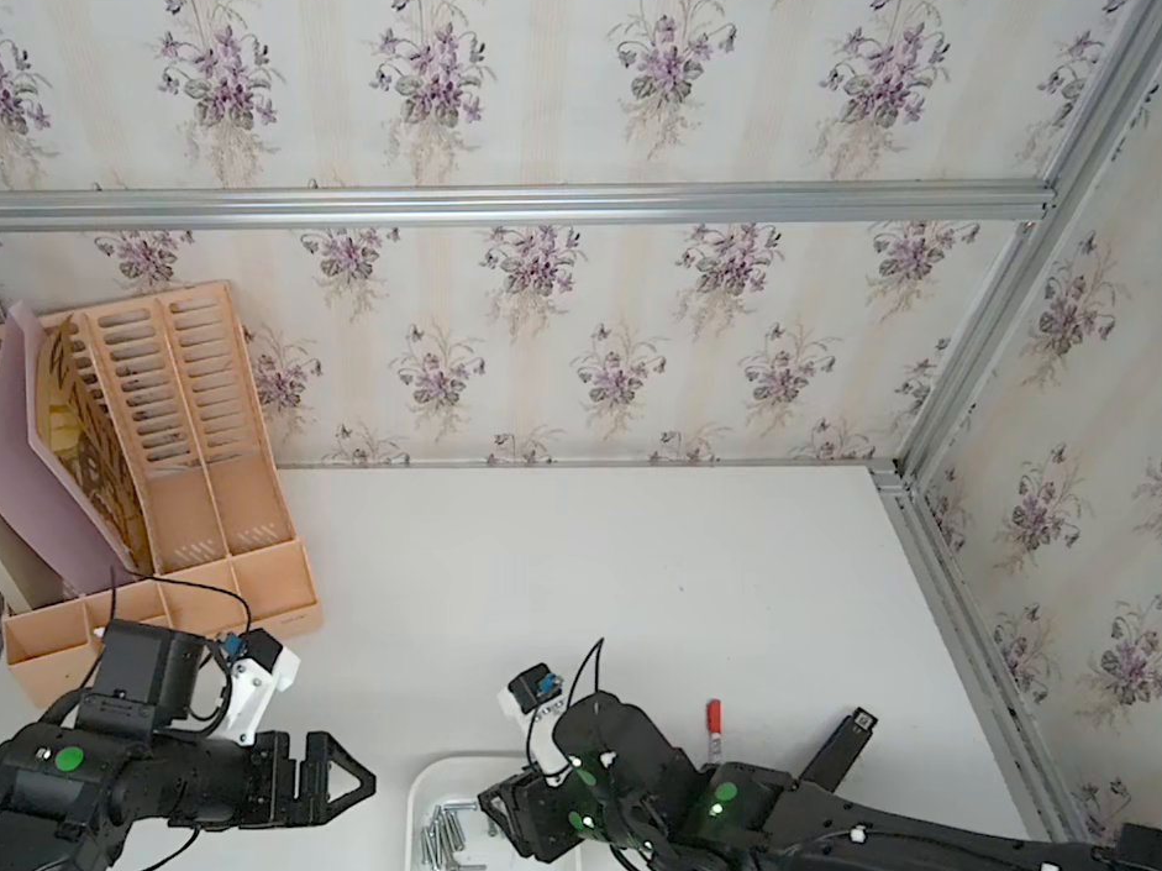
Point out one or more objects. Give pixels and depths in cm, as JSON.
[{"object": "black rectangular object", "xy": [841, 748], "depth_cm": 97.5}, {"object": "patterned brown book", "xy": [79, 431], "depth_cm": 99.4}, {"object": "purple folder", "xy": [32, 500], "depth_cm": 84.9}]
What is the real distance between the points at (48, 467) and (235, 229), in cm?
35.9
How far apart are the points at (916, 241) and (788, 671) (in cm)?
51.4
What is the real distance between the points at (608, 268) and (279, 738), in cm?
69.8
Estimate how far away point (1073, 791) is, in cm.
98.4
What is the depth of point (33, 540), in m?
0.902
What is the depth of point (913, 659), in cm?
104.3
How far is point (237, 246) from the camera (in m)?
1.041
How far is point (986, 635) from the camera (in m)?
1.123
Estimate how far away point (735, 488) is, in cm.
123.3
